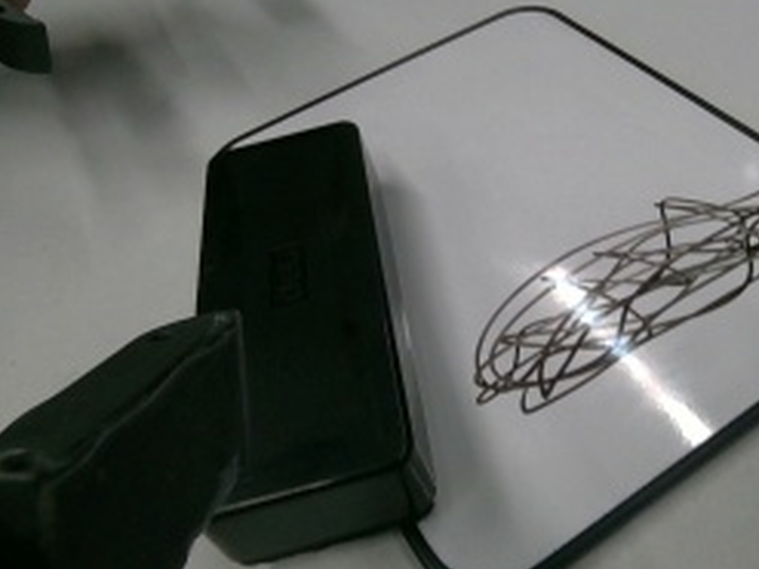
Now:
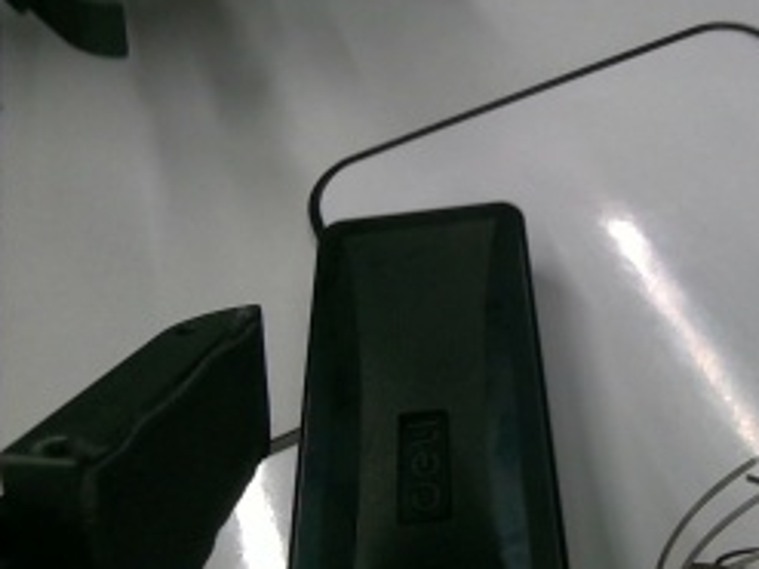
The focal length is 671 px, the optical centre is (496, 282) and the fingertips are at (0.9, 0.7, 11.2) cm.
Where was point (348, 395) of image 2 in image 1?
[234, 245]
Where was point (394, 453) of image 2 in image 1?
[267, 273]
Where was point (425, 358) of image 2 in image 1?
[288, 217]
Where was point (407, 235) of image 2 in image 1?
[274, 150]
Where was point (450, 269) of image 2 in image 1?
[305, 165]
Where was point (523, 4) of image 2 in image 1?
[373, 20]
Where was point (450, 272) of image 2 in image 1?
[305, 167]
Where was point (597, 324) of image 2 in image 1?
[432, 208]
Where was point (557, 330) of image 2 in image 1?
[403, 218]
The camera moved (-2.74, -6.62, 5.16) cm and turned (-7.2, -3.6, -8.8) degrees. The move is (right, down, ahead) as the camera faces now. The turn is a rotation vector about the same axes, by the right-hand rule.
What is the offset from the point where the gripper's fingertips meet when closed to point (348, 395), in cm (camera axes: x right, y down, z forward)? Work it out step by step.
In image 1: (234, 245)
Lens distortion: small
Without the rotation = (234, 245) rotated by (7.2, 3.6, 8.8) degrees = (292, 125)
Disparity in y = 125 - 395 = -270 px
Pixels from centre = 125 - 282 = -157 px
Depth = (focal length · move down - pixels from centre · move ahead) / disparity = (671 · (-6.62) - (-157) · 5.16) / (-270) = (-4442.02 - (-810.12)) / (-270) = -3631.9 / (-270) = 13.5 cm
Right of the camera = (x - centre x) · depth / focal length = (348 - 496) · 13.5 / 671 = -3.0 cm
Down from the camera = (y - centre y) · depth / focal length = (395 - 282) · 13.5 / 671 = 2.3 cm
Offset = (right, down, depth) - fingertips = (-3.0, 2.3, 13.5) - (0.9, 0.7, 11.2) = (-3.9, 1.6, 2.3) cm
Between the fingers? no
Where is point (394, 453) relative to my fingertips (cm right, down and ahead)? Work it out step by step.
In image 1: (267, 273)
Lens distortion: small
Without the rotation = (267, 273) rotated by (7.2, 3.6, 8.8) degrees = (321, 158)
Disparity in y = 158 - 453 = -295 px
Pixels from centre = 158 - 282 = -124 px
Depth = (focal length · move down - pixels from centre · move ahead) / disparity = (671 · (-6.62) - (-124) · 5.16) / (-295) = (-4442.02 - (-639.84)) / (-295) = -3802.18 / (-295) = 12.9 cm
Right of the camera = (x - centre x) · depth / focal length = (394 - 496) · 12.9 / 671 = -2.0 cm
Down from the camera = (y - centre y) · depth / focal length = (453 - 282) · 12.9 / 671 = 3.3 cm
Offset = (right, down, depth) - fingertips = (-2.0, 3.3, 12.9) - (0.9, 0.7, 11.2) = (-2.9, 2.6, 1.7) cm
Between the fingers? no
